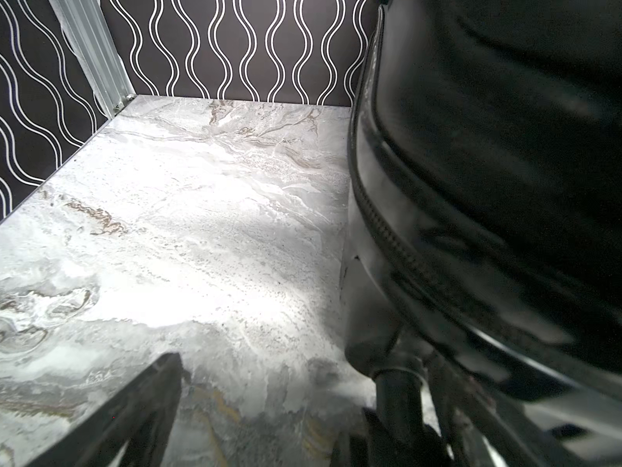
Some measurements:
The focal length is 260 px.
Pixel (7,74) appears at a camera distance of 10.6 inches.
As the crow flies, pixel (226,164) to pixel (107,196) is 4.4 inches.
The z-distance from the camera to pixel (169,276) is 7.4 inches.
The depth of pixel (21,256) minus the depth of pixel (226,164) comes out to -3.5 inches.
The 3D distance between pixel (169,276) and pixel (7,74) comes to 11.7 inches.
